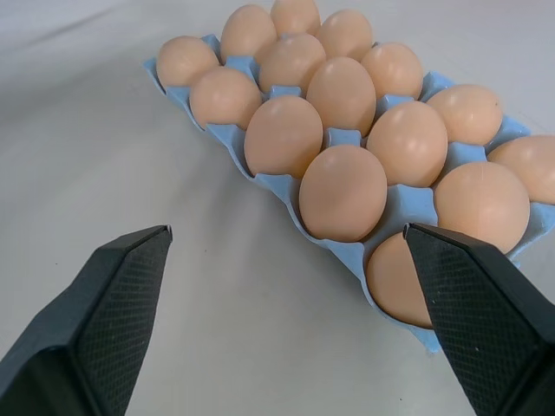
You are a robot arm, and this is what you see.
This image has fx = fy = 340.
the surface at column 261, row 38 distance from lens	226 mm
the surface at column 421, row 185 camera distance	167 mm
the surface at column 510, row 133 to the light blue egg carton at column 259, row 181 depth separation	27 mm
the light blue egg carton at column 259, row 181 to the surface at column 510, row 133 straight line	147 mm
camera depth of the surface at column 451, row 143	180 mm
real distance the surface at column 258, row 150 to the surface at column 100, row 259	106 mm
deeper object, the surface at column 481, row 124 vs the surface at column 100, row 259	the surface at column 481, row 124
the surface at column 258, row 150 z distance from camera	165 mm
